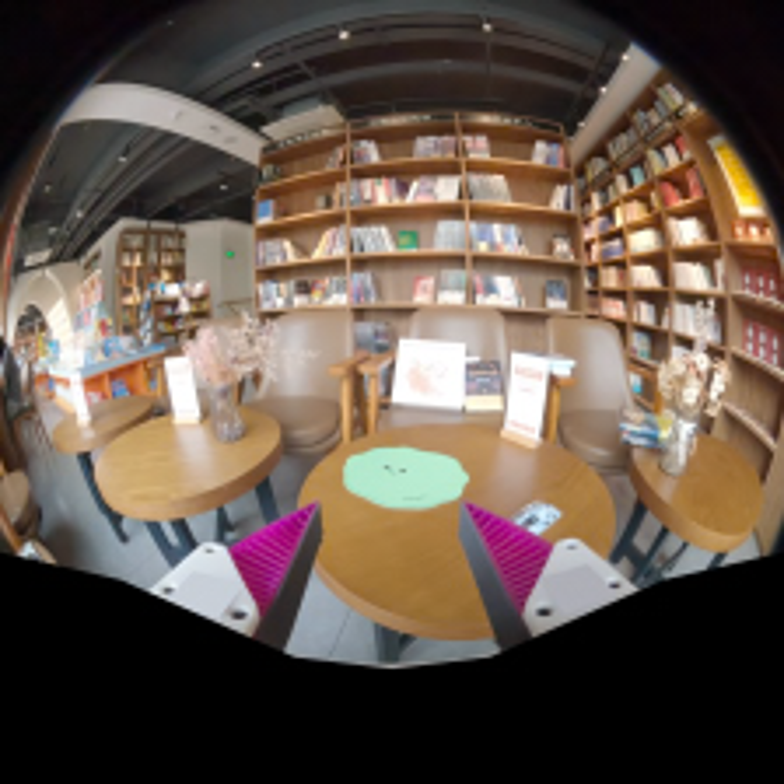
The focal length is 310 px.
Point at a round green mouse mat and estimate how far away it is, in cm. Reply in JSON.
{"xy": [404, 477], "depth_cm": 59.2}
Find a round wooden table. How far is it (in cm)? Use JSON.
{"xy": [414, 561], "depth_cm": 38.1}
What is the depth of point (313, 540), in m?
0.131
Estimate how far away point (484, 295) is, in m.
2.070
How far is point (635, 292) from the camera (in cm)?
235.4
